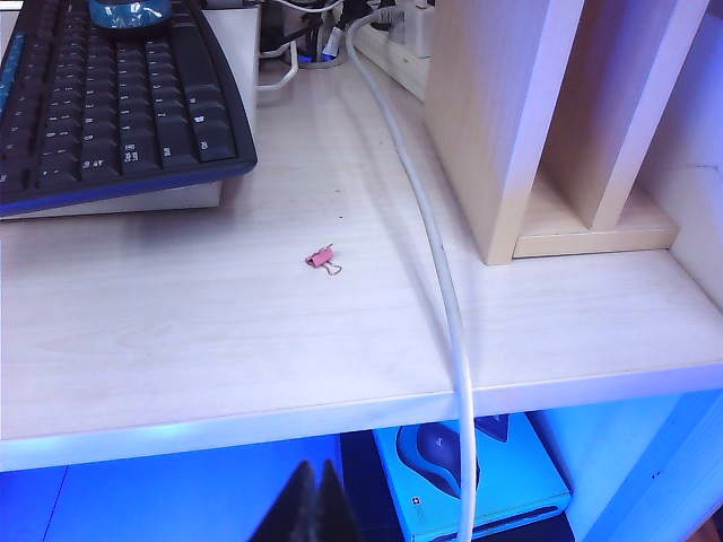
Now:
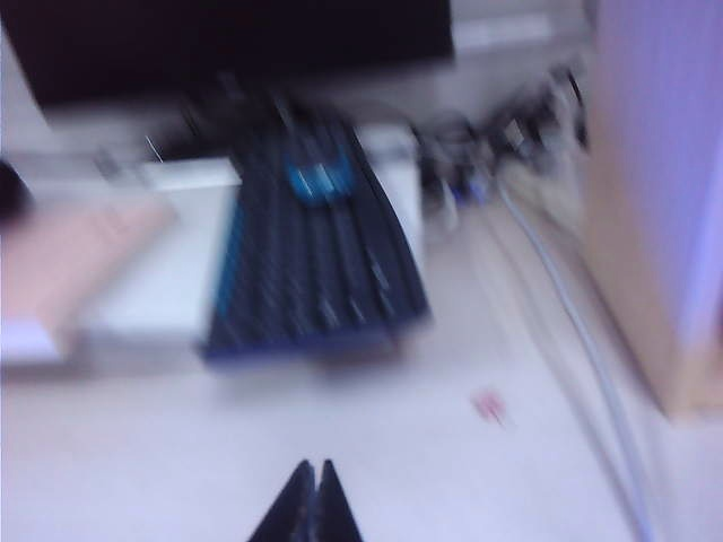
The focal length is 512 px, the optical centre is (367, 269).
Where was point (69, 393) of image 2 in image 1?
out of view
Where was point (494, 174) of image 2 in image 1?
[343, 29]
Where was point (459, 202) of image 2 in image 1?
[304, 59]
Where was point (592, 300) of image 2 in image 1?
[429, 160]
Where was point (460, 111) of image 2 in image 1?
out of view
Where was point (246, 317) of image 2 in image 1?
[21, 156]
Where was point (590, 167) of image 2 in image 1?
[434, 15]
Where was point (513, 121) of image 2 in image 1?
out of view
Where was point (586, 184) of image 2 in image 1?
[430, 36]
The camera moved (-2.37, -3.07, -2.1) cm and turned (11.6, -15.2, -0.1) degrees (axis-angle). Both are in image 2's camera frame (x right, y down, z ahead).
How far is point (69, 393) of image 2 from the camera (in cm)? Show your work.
Same point in image 1: out of view, so can't triangulate
Depth by eye ≈ 40.9 cm
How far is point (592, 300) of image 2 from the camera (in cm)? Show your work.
Same point in image 1: (429, 160)
Lens distortion: small
With the camera's turn undone = (429, 160) rotated by (-11.6, 15.2, 0.1) degrees = (572, 262)
Parallax in y = 262 - 300 = -38 px
Pixels from centre = 262 - 269 = -7 px
Depth = (focal length · move down - pixels from centre · move ahead) / parallax = (512 · (-3.07) - (-7) · (-2.1)) / (-38) = (-1571.84 - 14.7) / (-38) = -1586.54 / (-38) = 41.8 cm
